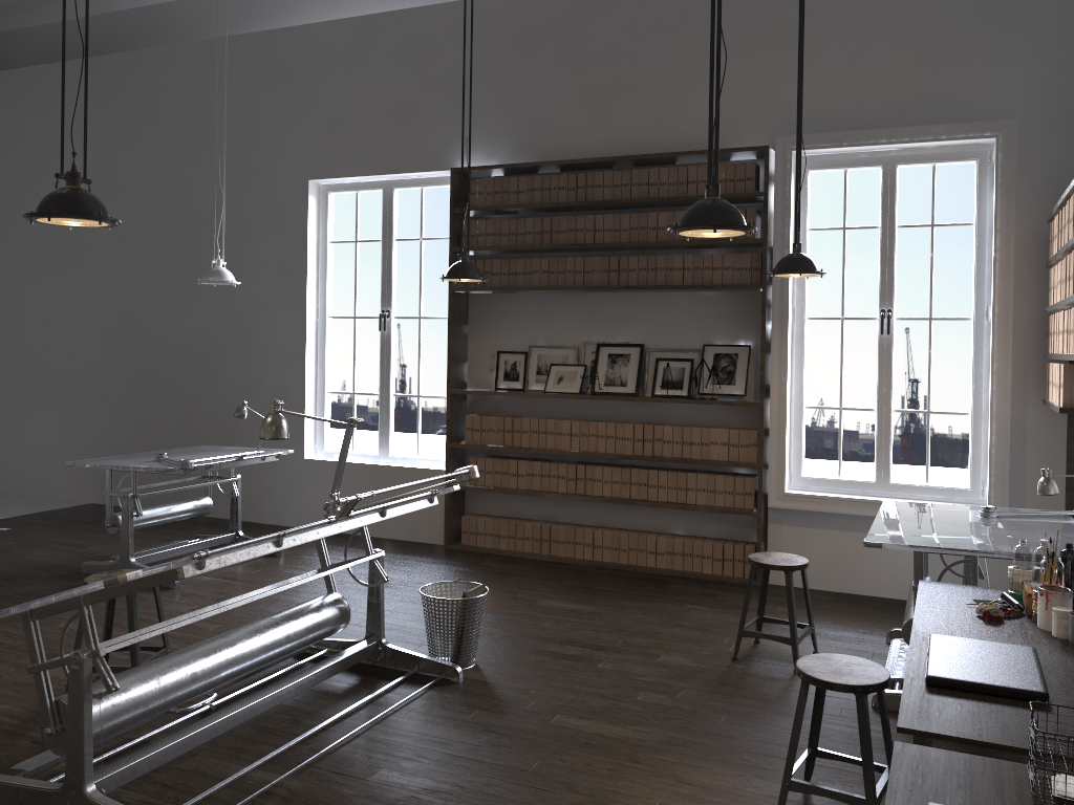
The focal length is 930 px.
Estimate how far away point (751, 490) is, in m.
6.470
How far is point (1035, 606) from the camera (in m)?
3.278
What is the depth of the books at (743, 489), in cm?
653.7
